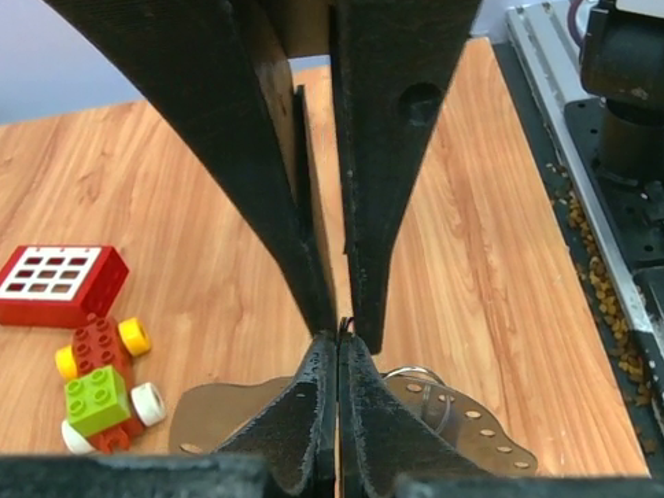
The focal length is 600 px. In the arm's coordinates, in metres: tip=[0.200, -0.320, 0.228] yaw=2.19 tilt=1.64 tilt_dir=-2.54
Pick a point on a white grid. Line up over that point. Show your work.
White grid: pixel (50, 272)
Where the gripper would land: (339, 347)
Offset right in the image ≈ -0.278 m
Offset up in the image ≈ 0.239 m
Image right, in the arm's axes = (cos(yaw), sin(yaw)) = (cos(2.19), sin(2.19)) = (-0.580, 0.814)
Image up, in the arm's axes = (-sin(yaw), cos(yaw)) = (-0.814, -0.580)
Move = offset right · image right + offset up · image up = -0.278 · (-0.580, 0.814) + 0.239 · (-0.814, -0.580) = (-0.033, -0.365) m
New position = tip + move = (0.200, -0.320) + (-0.033, -0.365) = (0.167, -0.685) m
Distance to move = √((-0.033)² + (-0.365)²) = 0.366 m
Already lined up (within 0.02 m)? 0.366 ≥ 0.02, so no
